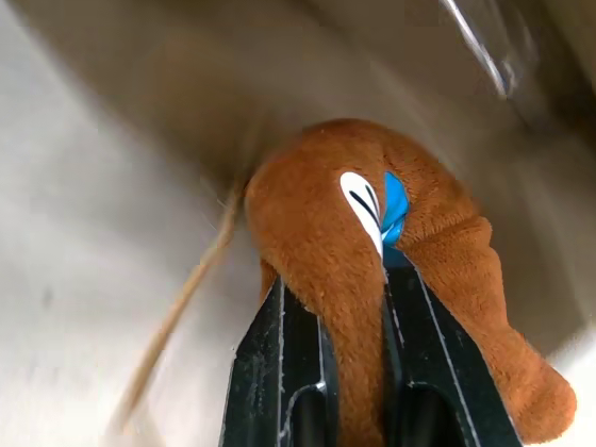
**Question:** Estimate the real-world distance between the spot at pixel 497,279 and the spot at pixel 428,417.
(a) 0.065 metres
(b) 0.046 metres
**Answer:** (a)

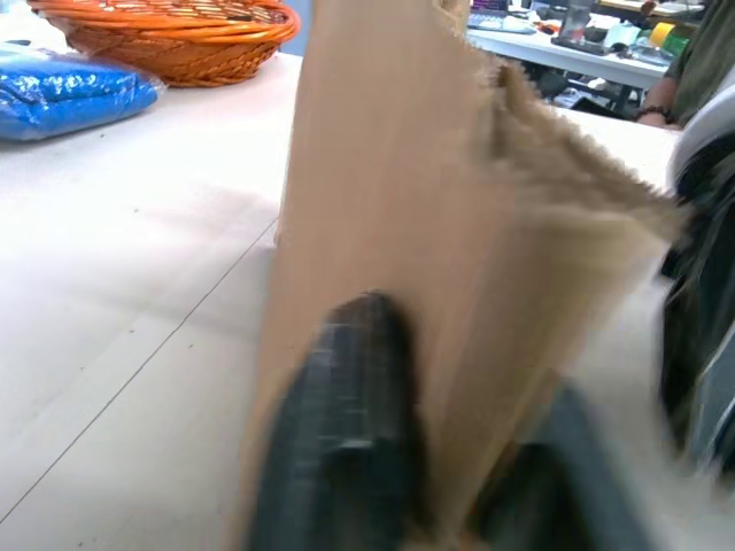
**Question:** Estimate the real-world distance between the spot at pixel 203,442 and the spot at pixel 226,203.
(a) 0.301 metres
(b) 0.184 metres
**Answer:** (b)

